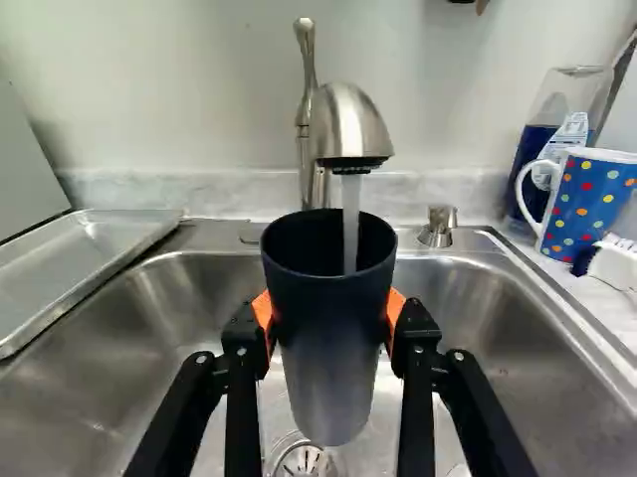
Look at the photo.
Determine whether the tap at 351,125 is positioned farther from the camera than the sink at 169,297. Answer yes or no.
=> no
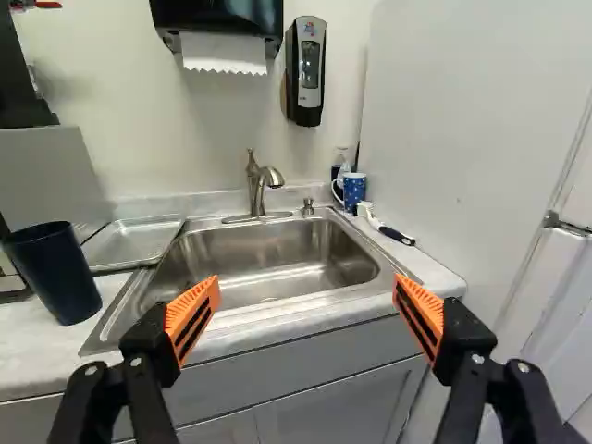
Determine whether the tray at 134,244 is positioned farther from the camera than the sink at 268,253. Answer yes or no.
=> no
